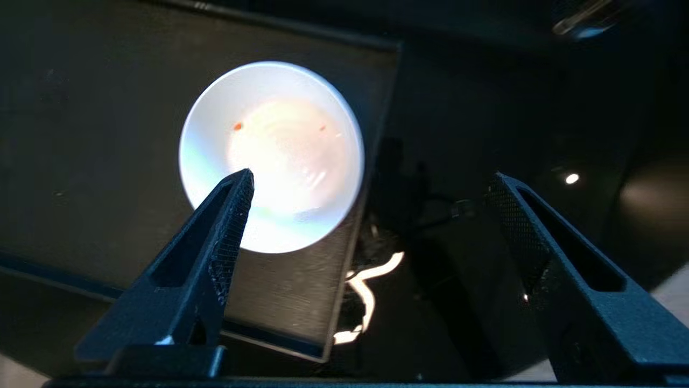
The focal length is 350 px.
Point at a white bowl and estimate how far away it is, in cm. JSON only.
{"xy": [271, 124], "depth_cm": 26.3}
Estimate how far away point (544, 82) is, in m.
0.246
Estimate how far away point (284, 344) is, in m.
0.281
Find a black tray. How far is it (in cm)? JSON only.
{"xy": [113, 62], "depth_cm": 27.8}
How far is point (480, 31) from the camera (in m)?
0.249
